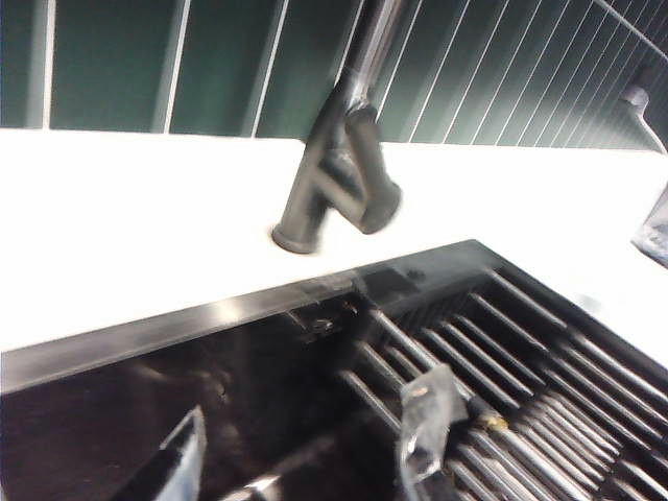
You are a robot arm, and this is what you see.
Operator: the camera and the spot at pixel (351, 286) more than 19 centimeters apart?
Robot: yes
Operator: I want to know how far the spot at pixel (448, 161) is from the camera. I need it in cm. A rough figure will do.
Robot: 63 centimeters
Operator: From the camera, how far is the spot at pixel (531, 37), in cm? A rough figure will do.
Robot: 63 centimeters
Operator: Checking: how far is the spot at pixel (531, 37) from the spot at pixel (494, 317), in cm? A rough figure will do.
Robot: 38 centimeters
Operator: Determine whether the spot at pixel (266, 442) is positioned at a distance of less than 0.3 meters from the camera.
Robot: no
